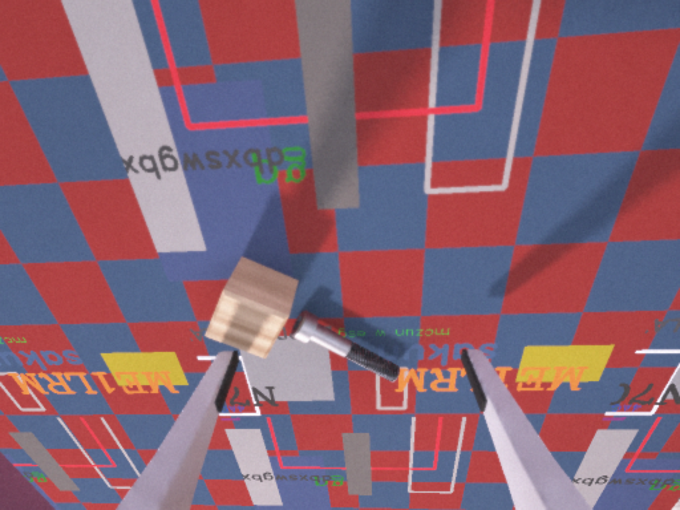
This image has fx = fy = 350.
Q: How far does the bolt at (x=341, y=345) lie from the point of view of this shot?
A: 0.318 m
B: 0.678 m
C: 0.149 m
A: C
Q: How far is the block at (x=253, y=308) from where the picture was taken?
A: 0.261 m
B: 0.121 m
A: B
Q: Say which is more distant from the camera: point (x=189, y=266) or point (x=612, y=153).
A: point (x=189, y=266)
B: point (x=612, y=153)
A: A
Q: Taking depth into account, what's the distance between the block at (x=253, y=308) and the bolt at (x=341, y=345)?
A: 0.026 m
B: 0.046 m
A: B
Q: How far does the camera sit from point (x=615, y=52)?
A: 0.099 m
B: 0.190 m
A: A
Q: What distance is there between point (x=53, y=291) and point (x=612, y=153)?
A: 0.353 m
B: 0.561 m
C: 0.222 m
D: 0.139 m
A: C
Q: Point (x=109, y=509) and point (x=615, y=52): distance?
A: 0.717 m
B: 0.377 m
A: B
